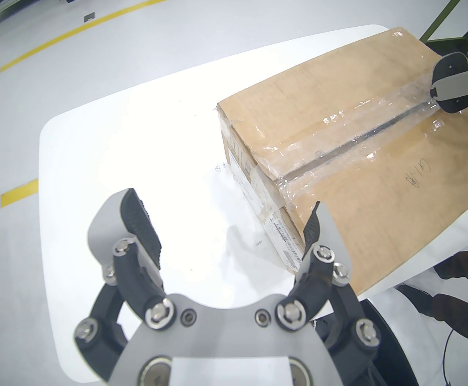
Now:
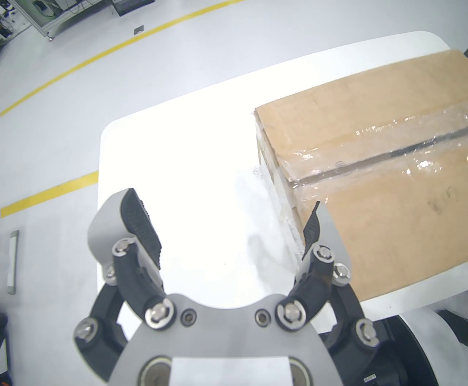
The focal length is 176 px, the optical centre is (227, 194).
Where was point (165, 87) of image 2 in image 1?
[121, 79]
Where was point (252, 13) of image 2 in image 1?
[212, 4]
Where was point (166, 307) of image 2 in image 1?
on the gripper
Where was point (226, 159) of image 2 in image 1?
[185, 156]
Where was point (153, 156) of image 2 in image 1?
[102, 156]
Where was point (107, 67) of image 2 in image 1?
[53, 57]
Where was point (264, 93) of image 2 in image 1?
[223, 85]
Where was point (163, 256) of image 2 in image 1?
hidden
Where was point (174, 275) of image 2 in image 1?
hidden
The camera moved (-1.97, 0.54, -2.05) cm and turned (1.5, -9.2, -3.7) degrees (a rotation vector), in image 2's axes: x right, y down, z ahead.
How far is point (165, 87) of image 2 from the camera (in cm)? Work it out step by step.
Match in image 1: (121, 79)
Lens distortion: too large to triangulate
Estimated depth ~ 133.5 cm
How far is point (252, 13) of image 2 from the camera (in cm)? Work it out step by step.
Match in image 1: (212, 4)
Lens distortion: too large to triangulate
Estimated depth ~ 140.6 cm
